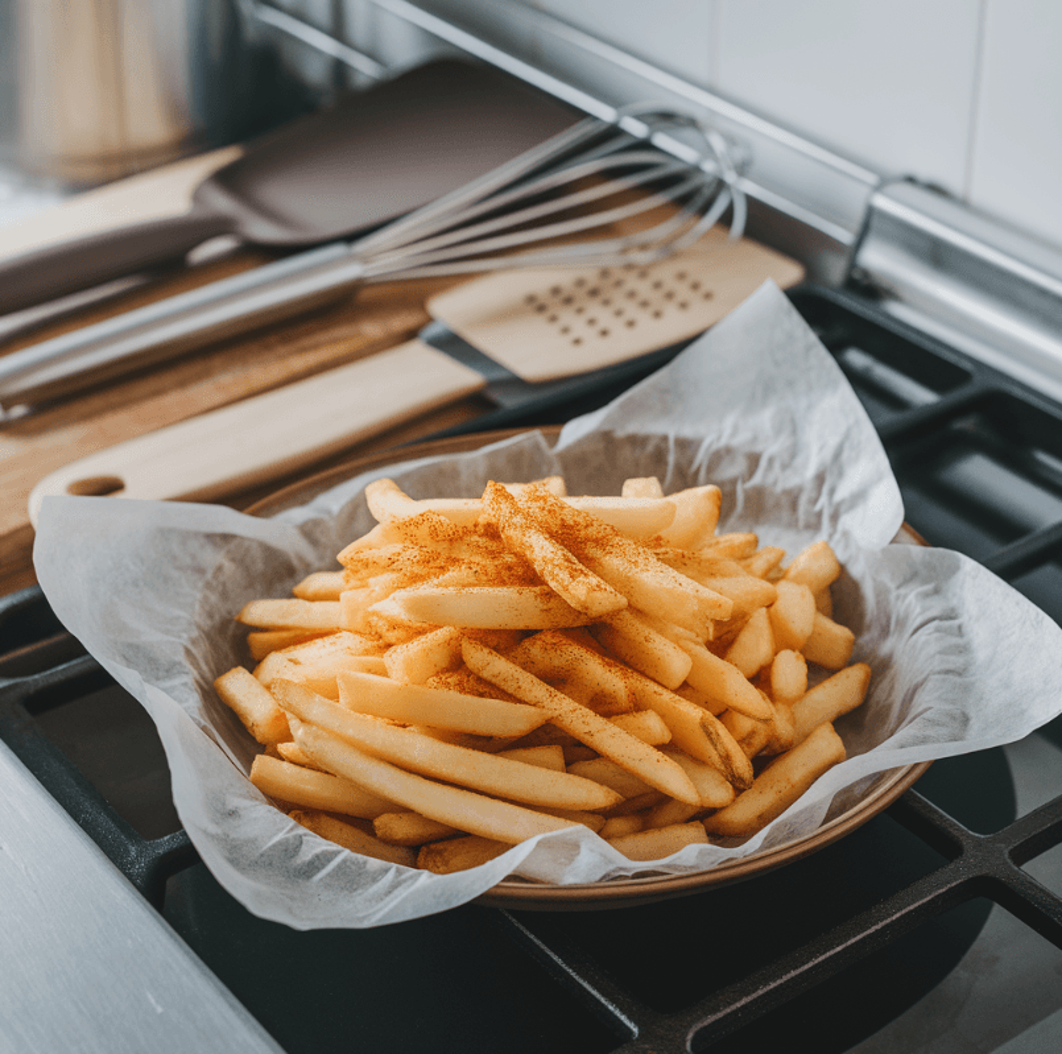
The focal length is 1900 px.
### Would you mind estimating how wide the golden fry at (779,785) is (centimetres)?
1.4 cm.

### What is the direct line distance between the wooden slotted spatula at (441,370) and the golden fry at (779,785) (centimetres)?
30.2 cm.

### Judging true size rather than image size, which is larger, the wooden slotted spatula at (441,370) or the pile of french fries at (548,678)?
The wooden slotted spatula.

### Estimate the distance from the camera to the brown rimmed plate at (616,885). In centimetres, please.
57.3 cm.

### The wooden slotted spatula at (441,370) is how far from the camera (centimetres)?
85.0 cm.

### What's the depth of the golden fry at (779,785) in this frame (centimetres)?
62.0 cm.

